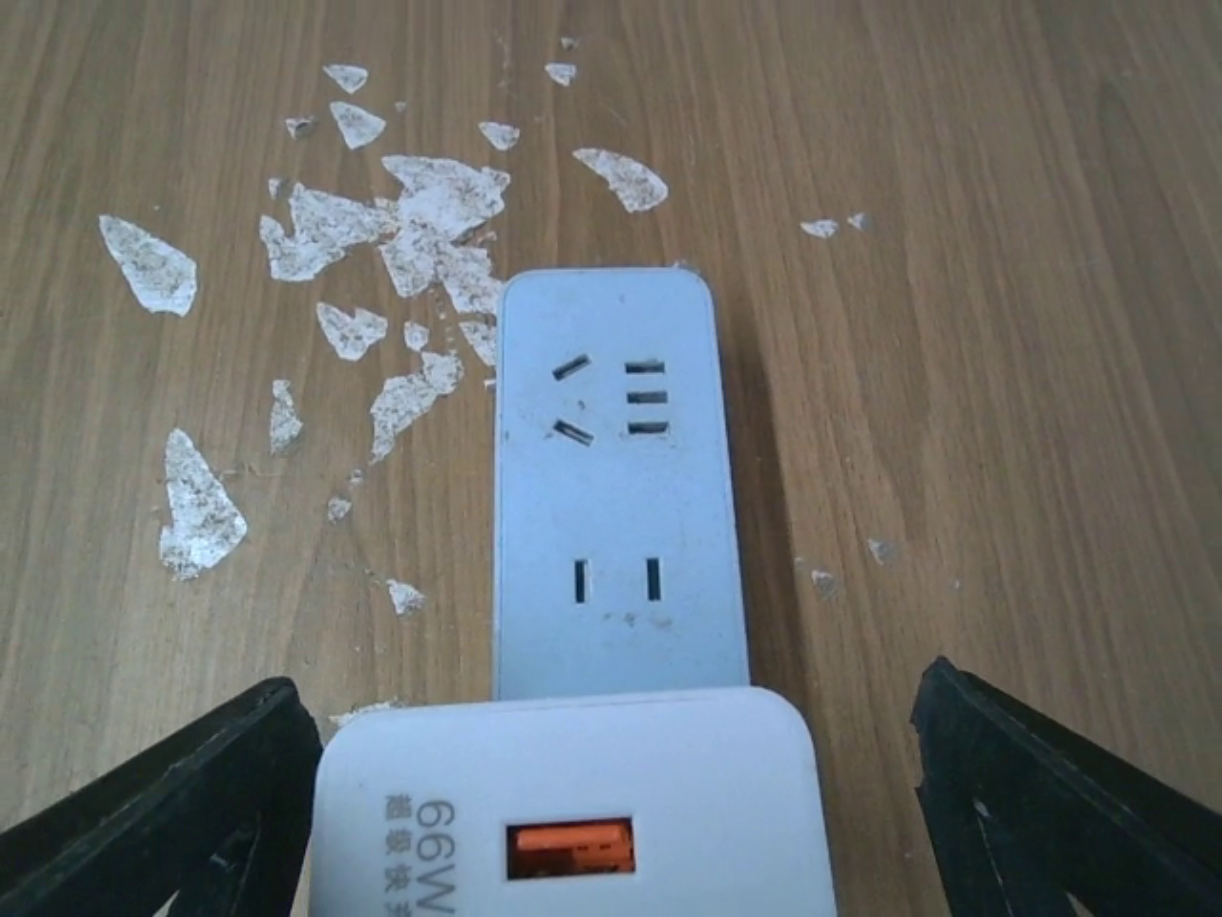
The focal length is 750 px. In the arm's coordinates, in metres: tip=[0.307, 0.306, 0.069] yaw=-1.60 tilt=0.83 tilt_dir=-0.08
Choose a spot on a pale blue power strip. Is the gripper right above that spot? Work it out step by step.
Pale blue power strip: at (617, 543)
Where the gripper would land: (617, 718)
Error right in the picture ≈ 0.002 m
Error up in the picture ≈ 0.030 m
Picture right, in the arm's axes = (cos(yaw), sin(yaw)) = (cos(-1.60), sin(-1.60)) = (-0.029, -1.000)
Picture up, in the arm's axes = (-sin(yaw), cos(yaw)) = (1.000, -0.029)
Move = error right · picture right + error up · picture up = 0.002 · (-0.029, -1.000) + 0.030 · (1.000, -0.029) = (0.030, -0.003) m
Target = tip + move = (0.307, 0.306) + (0.030, -0.003) = (0.337, 0.303) m
Length of the move = √(0.030² + (-0.003)²) = 0.030 m
Lined up (within 0.02 m)? 0.030 ≥ 0.02, so no
